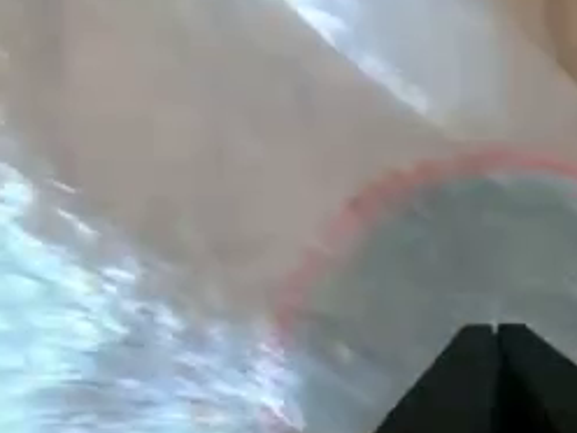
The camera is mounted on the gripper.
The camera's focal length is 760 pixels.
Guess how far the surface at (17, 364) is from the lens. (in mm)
approx. 265 mm
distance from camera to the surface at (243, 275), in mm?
approx. 250 mm
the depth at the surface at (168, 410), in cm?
approx. 26 cm
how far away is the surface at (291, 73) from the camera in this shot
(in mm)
approx. 242 mm
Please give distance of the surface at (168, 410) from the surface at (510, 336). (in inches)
approx. 7 in
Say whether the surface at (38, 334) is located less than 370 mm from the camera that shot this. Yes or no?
yes
